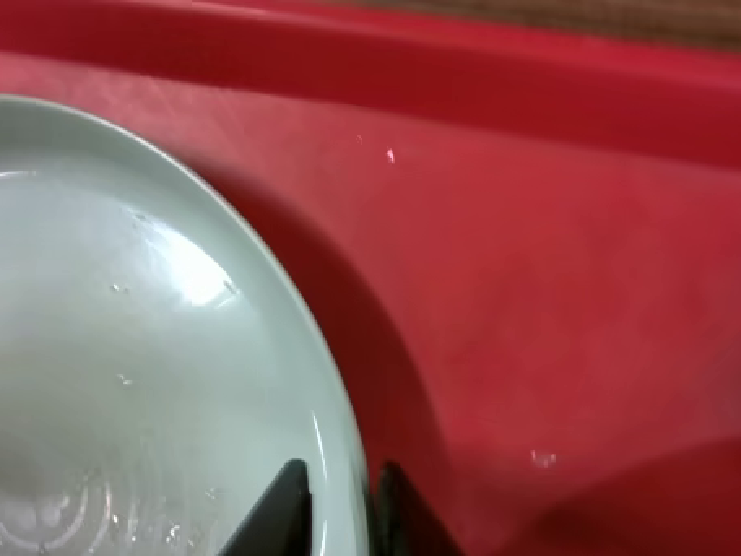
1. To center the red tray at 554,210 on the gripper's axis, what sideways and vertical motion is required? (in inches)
Right by 1.7 inches; up by 1.6 inches.
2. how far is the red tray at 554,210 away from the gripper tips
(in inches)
2.7 inches.
